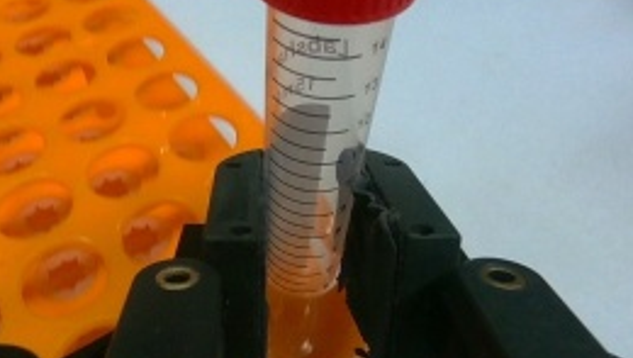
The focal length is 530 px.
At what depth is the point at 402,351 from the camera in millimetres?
82

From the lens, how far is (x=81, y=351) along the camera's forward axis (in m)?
0.069

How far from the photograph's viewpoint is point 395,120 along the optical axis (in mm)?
222

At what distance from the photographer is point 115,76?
0.499ft

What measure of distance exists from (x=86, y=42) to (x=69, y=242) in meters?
0.078

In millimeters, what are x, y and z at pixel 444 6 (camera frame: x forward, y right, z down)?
(287, 66, -91)

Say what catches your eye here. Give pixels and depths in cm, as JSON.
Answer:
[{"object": "red-capped tube", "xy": [327, 93], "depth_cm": 6.2}]

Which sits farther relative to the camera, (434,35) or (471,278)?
(434,35)

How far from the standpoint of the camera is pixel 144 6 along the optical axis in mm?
179

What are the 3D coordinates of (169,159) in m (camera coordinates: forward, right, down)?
(0.133, -0.038, -0.005)

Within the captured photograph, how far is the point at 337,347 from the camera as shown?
94 mm

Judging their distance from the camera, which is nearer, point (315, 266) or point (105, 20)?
point (315, 266)

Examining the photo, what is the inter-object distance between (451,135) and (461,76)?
0.134ft

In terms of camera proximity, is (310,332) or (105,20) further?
(105,20)

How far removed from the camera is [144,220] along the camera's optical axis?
0.121 metres

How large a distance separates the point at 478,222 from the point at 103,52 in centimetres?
13.8

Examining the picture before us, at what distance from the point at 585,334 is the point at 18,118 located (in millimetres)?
139

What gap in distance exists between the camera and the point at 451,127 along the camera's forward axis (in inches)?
8.74
